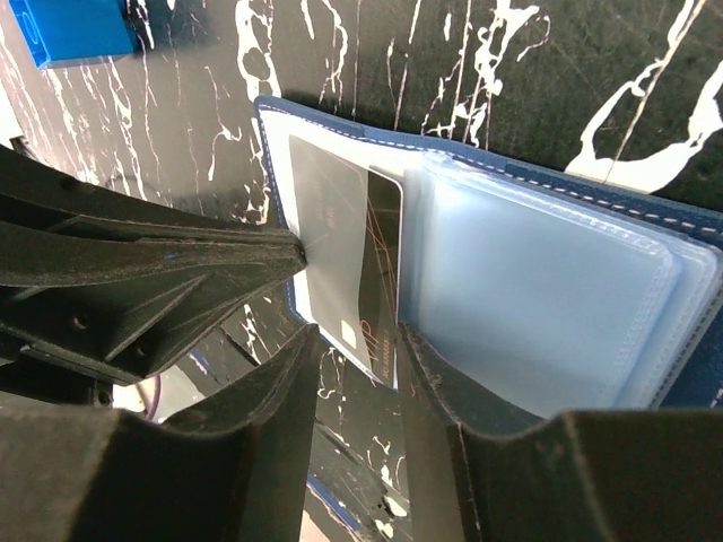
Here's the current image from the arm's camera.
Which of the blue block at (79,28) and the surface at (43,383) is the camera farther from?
blue block at (79,28)
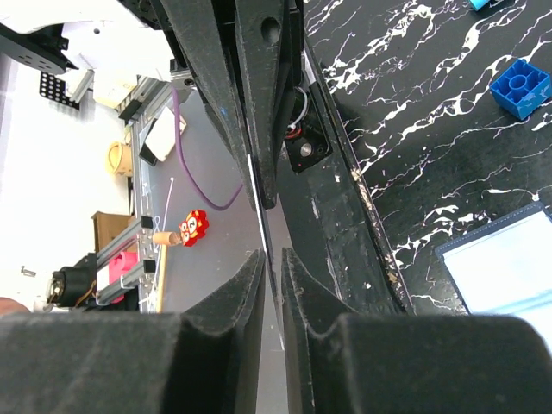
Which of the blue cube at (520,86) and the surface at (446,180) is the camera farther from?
surface at (446,180)
